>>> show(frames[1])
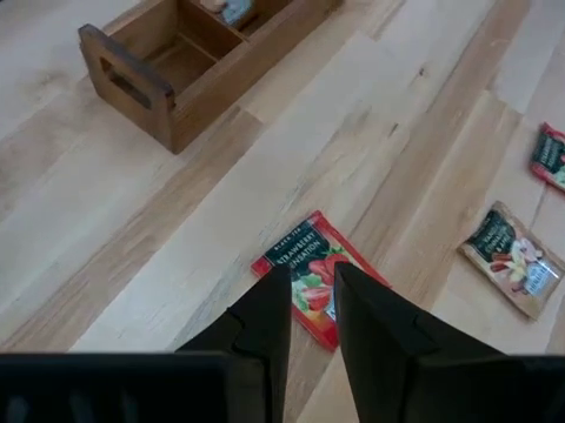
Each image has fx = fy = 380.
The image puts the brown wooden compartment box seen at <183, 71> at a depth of 296 mm.
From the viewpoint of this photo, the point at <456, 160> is 325 mm away.
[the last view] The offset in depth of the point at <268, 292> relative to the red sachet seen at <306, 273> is -172 mm.
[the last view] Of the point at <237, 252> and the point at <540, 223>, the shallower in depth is the point at <237, 252>.
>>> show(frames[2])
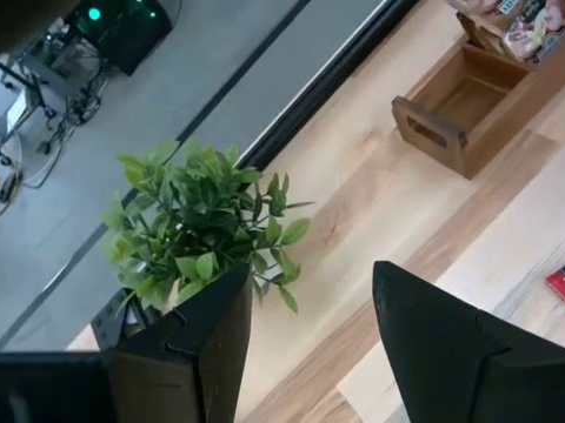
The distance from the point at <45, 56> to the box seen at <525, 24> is 3130 mm.
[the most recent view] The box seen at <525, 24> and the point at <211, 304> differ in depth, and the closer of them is the point at <211, 304>.
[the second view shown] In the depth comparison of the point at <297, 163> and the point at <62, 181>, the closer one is the point at <297, 163>.
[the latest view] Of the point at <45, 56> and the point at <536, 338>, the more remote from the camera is the point at <45, 56>.
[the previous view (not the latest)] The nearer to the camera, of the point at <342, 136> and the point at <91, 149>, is the point at <91, 149>.
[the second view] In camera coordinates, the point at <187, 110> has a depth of 2125 mm.
